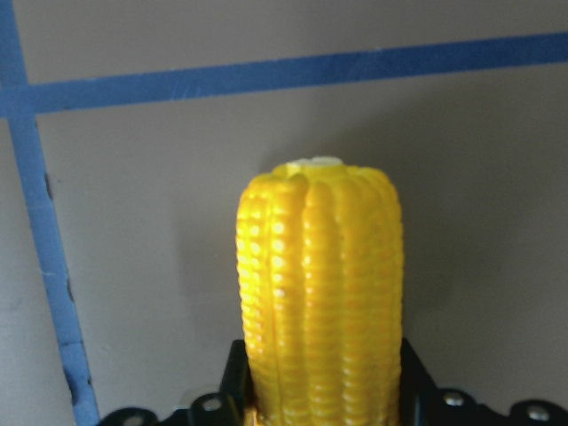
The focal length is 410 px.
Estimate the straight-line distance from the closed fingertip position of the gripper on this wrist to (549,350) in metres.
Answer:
0.09

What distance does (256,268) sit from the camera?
112 millimetres

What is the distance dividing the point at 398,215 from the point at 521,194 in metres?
0.07

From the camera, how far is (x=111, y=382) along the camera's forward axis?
164 millimetres

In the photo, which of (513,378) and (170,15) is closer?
(170,15)

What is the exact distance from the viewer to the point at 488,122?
14.4 cm

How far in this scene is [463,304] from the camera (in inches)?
6.24

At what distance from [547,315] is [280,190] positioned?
0.407ft

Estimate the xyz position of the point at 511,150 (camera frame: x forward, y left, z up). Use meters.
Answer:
(0.146, -0.080, 0.022)

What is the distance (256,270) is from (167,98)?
0.07m

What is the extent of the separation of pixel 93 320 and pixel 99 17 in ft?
0.36

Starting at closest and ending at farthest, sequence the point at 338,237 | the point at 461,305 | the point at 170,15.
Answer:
the point at 338,237, the point at 170,15, the point at 461,305

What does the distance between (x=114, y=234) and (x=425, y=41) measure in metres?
0.13

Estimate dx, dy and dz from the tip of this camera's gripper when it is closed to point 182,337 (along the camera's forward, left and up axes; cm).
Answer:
(0.0, 5.3, 0.9)

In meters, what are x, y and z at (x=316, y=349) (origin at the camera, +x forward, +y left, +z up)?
(0.111, -0.008, -0.037)

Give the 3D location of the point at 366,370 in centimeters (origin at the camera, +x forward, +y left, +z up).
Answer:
(11.4, -2.2, -4.4)

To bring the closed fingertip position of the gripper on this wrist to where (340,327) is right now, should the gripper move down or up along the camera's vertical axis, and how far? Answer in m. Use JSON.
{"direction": "up", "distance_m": 0.027}

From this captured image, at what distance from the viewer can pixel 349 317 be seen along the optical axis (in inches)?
4.31

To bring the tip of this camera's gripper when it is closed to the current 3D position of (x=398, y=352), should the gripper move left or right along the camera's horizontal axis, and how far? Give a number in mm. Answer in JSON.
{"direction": "right", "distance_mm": 21}

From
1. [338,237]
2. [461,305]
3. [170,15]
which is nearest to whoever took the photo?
[338,237]

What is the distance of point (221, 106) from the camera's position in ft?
0.47

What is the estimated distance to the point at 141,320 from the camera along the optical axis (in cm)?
15.9

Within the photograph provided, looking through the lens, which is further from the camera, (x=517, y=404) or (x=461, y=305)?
(x=461, y=305)

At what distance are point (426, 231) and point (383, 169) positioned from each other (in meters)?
0.03

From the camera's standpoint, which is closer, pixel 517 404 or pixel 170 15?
pixel 517 404

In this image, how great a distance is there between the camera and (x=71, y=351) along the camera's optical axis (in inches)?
6.36

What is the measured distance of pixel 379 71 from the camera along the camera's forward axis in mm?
140
